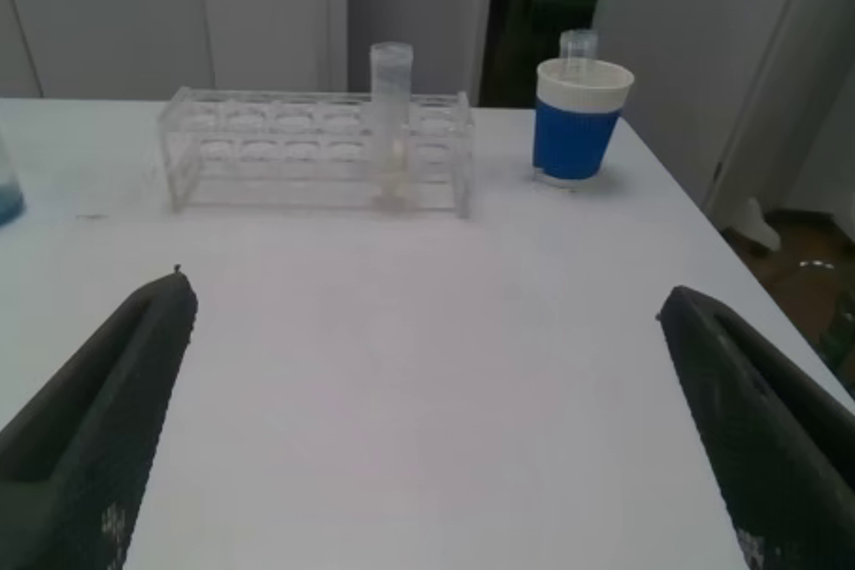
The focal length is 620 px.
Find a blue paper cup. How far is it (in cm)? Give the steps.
Location: (580, 102)
Edges: (579, 181), (586, 68)
Apparent size = √((586 − 579)² + (181 − 68)²) = 113 px
True size ≈ 9.4 cm
Depth = focal length × true size ÷ apparent size = 620 × 9.4 ÷ 113 = 51.6 cm
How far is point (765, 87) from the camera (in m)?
1.44
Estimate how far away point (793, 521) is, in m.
0.08
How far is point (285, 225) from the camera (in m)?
0.48
